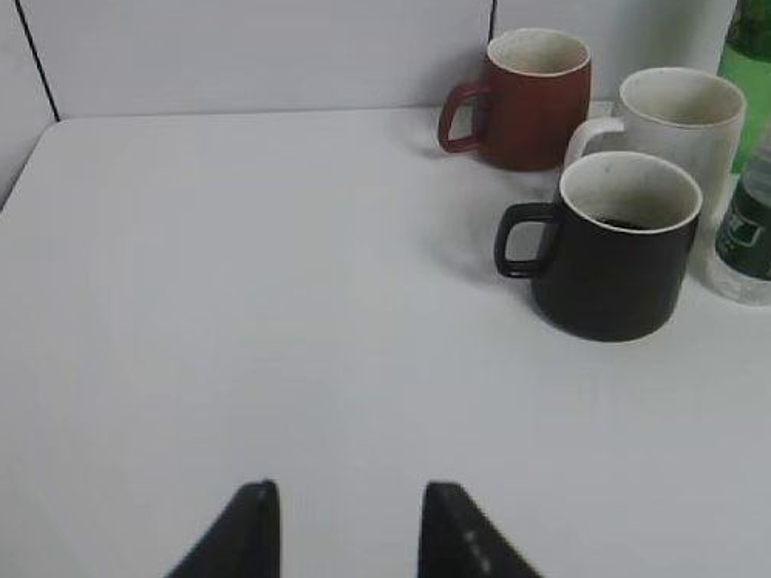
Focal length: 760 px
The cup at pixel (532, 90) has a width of 3.6 inches.
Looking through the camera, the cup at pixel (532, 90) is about 22.1 inches away.
